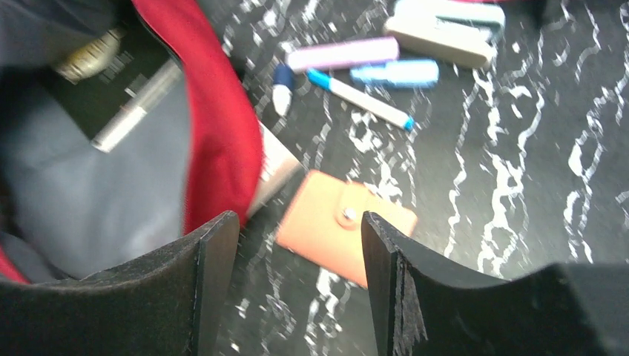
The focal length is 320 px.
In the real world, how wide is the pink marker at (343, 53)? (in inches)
1.1 inches or so.
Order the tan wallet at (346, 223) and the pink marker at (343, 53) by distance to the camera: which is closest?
The tan wallet is nearer.
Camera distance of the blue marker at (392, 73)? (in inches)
12.5 inches.
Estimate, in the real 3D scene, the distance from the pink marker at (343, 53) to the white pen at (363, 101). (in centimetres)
About 5.6 centimetres.
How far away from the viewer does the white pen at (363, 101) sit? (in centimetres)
The camera is 32.3 centimetres from the white pen at (363, 101).
